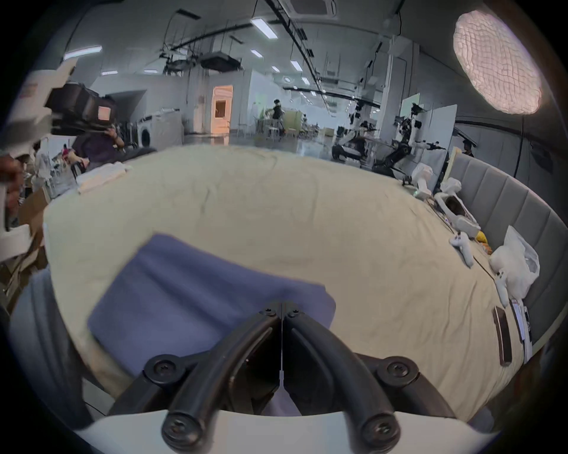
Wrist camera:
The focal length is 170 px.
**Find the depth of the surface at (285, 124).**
Roughly 5886mm.

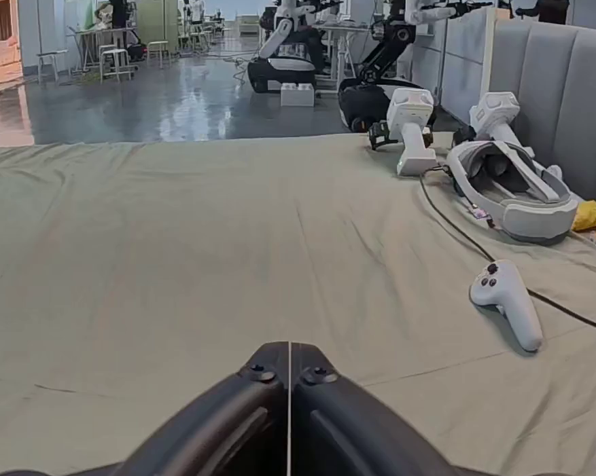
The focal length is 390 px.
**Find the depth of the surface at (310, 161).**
Roughly 854mm.

